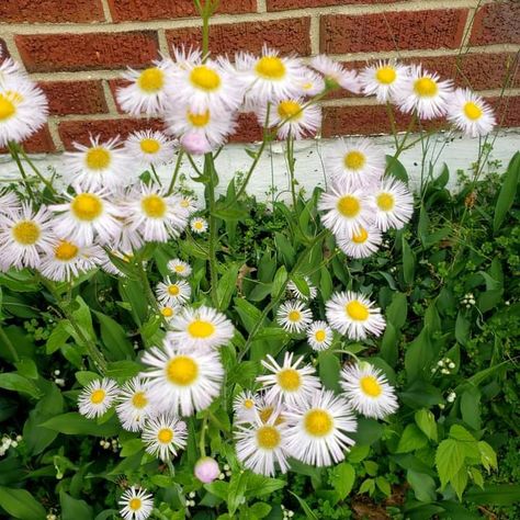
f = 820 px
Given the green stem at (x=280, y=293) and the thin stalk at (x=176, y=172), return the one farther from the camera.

The green stem.

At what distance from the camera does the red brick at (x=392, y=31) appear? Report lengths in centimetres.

About 97.4 cm.

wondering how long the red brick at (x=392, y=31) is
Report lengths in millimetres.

About 170 mm.

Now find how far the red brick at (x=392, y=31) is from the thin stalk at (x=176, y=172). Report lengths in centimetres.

About 46.3 cm.

